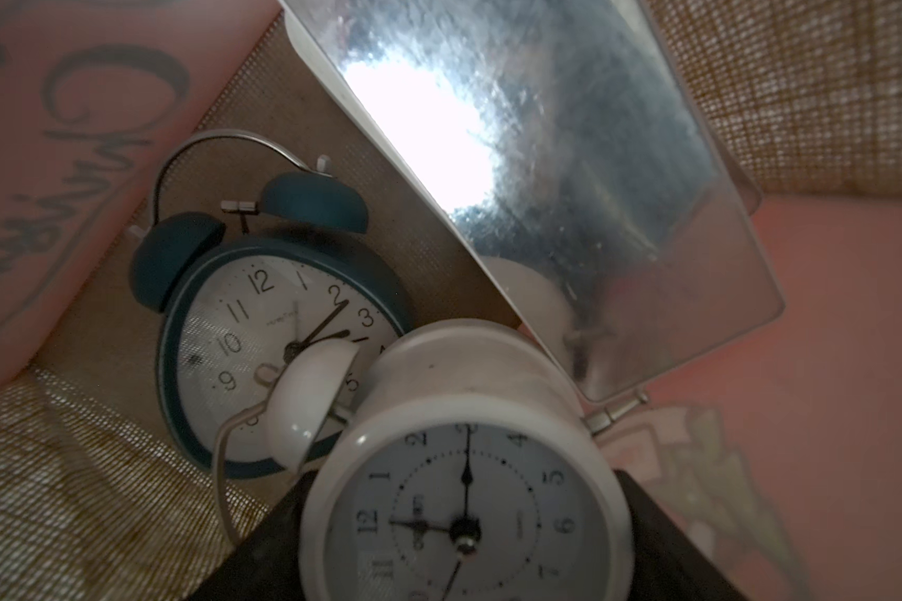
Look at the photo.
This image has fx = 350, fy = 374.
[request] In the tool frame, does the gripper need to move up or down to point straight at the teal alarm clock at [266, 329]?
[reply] up
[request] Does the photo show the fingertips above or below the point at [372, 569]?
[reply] above
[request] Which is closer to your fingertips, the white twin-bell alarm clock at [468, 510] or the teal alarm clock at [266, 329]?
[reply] white twin-bell alarm clock
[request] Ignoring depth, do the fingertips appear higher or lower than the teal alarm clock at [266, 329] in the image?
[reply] lower
